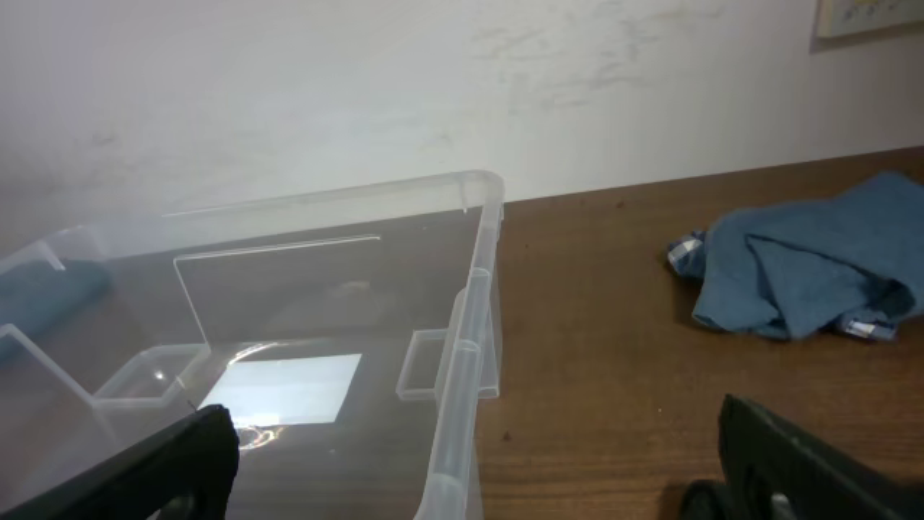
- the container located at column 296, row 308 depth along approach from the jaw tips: 29 cm
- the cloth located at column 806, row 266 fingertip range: 34 cm
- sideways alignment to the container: 15 cm left
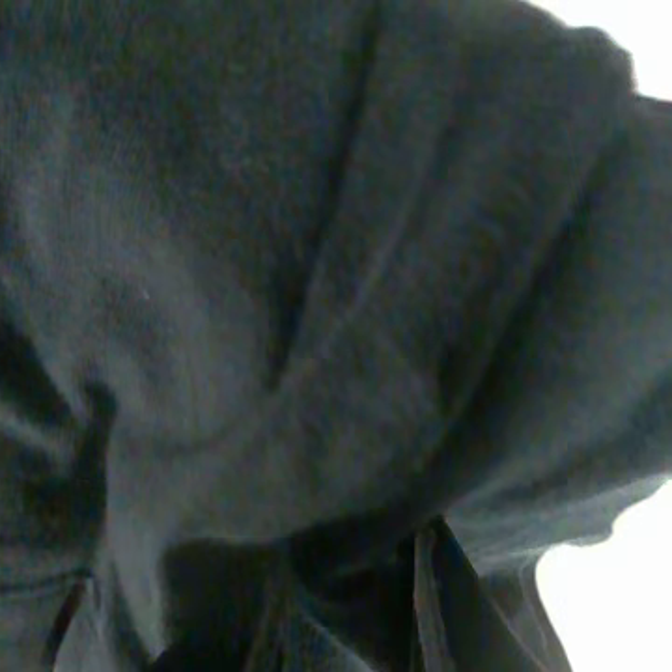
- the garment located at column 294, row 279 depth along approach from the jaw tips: 2 cm
